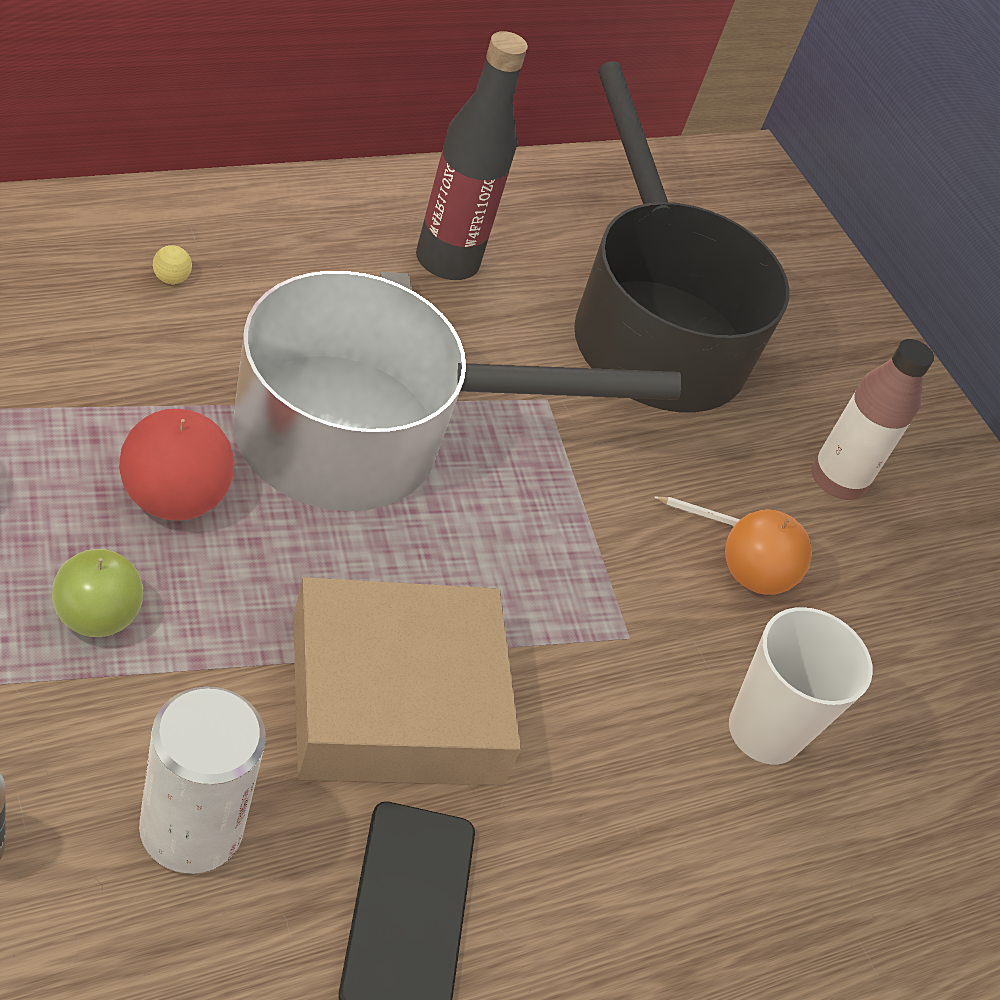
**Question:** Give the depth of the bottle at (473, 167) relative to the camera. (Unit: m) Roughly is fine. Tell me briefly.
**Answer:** The bottle at (473, 167) sits 1.3 meters from the camera.

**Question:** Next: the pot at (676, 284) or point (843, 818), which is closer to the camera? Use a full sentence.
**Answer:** Comparing how far the pot at (676, 284) and point (843, 818) are from the camera, the nearer is point (843, 818).

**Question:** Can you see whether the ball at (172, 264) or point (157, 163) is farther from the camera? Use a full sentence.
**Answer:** Between the ball at (172, 264) and point (157, 163), the more distant from the lens is point (157, 163).

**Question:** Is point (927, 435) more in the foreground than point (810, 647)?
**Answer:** No

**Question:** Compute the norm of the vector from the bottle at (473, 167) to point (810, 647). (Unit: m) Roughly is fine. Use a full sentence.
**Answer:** In the real scene, the bottle at (473, 167) and point (810, 647) are separated by 0.5 meters, point to point.

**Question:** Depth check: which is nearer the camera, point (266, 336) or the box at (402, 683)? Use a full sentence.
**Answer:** Looking at point (266, 336) and the box at (402, 683), what sits nearer the lens is the box at (402, 683).

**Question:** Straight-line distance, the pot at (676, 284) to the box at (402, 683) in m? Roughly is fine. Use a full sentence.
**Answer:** The box at (402, 683) lies at a distance from the pot at (676, 284) of about 0.6 meters.

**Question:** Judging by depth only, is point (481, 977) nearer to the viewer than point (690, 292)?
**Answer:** Yes

